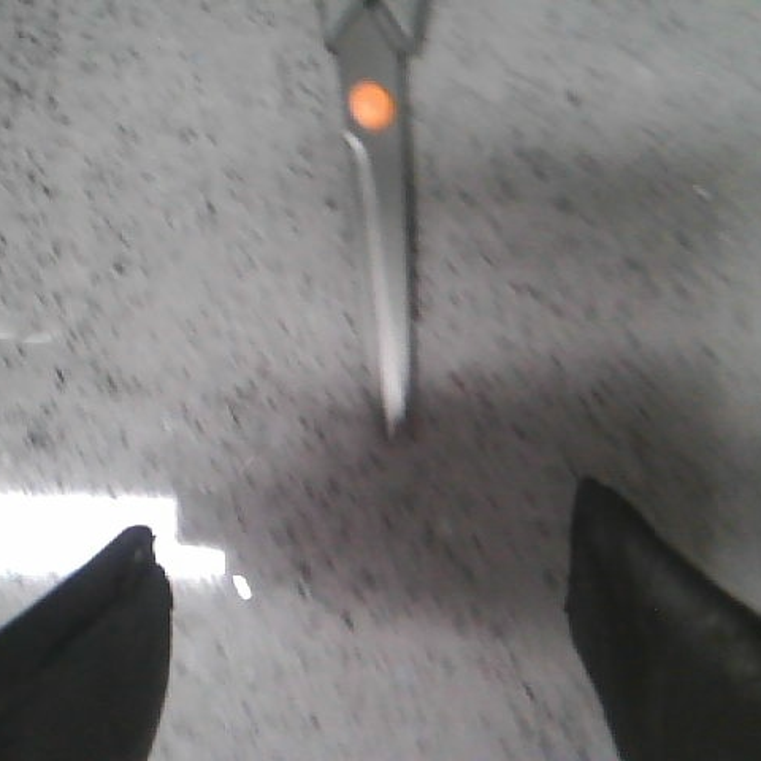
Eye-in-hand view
How much farther forward along the tool axis is the scissors than the fingertips? (in centimetres)
11.4 cm
To point directly at the scissors, which way does the arm need to shift in the wrist camera view, upward or downward?
Up
